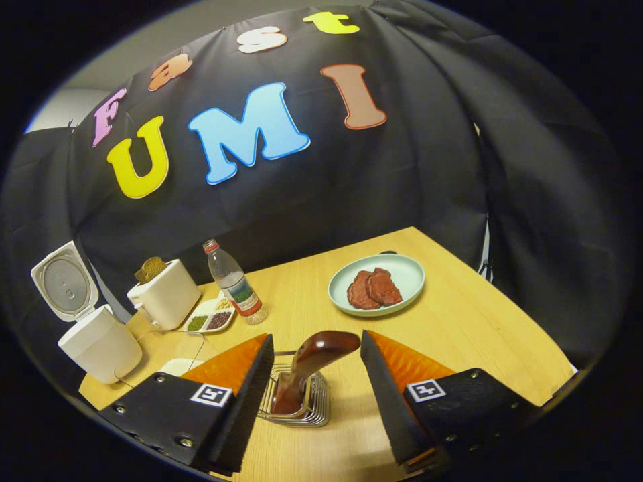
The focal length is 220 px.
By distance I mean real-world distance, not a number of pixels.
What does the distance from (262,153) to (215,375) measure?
2.109 ft

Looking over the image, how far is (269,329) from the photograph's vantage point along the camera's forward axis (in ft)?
1.330

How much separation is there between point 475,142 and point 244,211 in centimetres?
79.7

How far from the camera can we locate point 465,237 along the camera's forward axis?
632 millimetres

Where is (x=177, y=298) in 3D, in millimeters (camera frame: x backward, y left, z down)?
(-509, 423, 190)

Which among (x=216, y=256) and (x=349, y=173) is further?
(x=349, y=173)

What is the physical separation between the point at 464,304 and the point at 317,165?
55.5 centimetres

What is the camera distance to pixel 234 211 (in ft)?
2.115

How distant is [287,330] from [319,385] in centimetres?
20.8

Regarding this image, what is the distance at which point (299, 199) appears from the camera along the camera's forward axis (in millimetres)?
646

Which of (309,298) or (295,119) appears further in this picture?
(295,119)

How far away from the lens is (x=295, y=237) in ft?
2.275

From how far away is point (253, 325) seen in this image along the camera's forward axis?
429mm

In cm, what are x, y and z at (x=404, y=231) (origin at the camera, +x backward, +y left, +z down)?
(-66.2, -26.8, -3.4)

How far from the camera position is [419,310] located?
32.8cm

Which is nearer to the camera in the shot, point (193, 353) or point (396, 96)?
point (193, 353)

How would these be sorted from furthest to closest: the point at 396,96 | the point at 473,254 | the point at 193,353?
the point at 473,254
the point at 396,96
the point at 193,353

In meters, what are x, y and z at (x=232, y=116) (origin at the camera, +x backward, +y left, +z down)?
(-0.526, 0.275, -0.445)

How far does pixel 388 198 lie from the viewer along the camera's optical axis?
661mm

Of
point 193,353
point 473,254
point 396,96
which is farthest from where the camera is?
point 473,254

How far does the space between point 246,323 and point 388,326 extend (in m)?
0.309

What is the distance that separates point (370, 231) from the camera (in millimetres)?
702

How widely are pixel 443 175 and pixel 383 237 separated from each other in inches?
12.15
